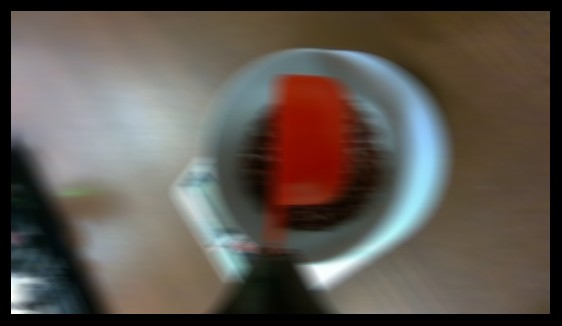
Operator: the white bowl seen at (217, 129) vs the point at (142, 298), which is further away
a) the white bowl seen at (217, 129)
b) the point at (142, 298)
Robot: b)
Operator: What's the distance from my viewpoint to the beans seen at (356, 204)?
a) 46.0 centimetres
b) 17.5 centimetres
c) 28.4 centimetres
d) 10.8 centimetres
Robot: b)
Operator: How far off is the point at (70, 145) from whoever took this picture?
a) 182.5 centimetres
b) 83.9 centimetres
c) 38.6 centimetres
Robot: c)
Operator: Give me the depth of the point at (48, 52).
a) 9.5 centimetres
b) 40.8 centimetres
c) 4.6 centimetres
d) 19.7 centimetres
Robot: b)
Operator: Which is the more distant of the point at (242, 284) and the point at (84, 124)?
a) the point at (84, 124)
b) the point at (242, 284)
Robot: a)
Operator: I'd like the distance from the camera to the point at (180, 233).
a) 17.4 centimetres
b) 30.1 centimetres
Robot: b)
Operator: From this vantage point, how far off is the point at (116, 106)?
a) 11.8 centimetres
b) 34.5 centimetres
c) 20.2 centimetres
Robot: b)
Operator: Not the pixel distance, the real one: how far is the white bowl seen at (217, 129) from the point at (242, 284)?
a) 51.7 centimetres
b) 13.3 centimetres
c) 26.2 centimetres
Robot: b)
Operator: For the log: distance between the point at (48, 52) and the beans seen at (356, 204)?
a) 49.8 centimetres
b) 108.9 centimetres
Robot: a)
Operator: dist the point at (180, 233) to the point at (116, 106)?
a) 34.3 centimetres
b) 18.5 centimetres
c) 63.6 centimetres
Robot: b)
